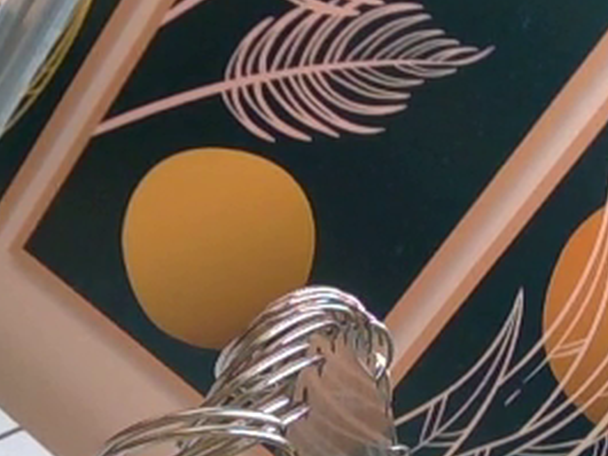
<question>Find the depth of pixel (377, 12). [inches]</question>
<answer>30.0 inches</answer>
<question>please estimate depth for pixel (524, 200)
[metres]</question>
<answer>0.735 metres</answer>
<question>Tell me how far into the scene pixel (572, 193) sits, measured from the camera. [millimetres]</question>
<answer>726 millimetres</answer>
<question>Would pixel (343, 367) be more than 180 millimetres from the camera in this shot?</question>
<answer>no</answer>
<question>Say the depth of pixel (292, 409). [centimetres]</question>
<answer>11.0 centimetres</answer>
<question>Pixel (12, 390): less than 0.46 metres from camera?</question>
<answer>no</answer>
